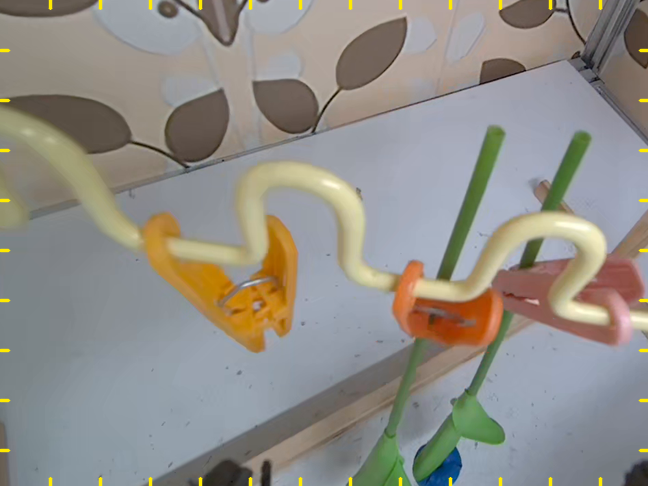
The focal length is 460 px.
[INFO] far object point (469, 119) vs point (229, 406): point (469, 119)
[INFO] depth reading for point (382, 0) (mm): 528
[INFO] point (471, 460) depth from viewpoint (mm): 410
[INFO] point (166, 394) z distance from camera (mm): 470
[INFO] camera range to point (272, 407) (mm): 454
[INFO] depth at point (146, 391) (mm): 473
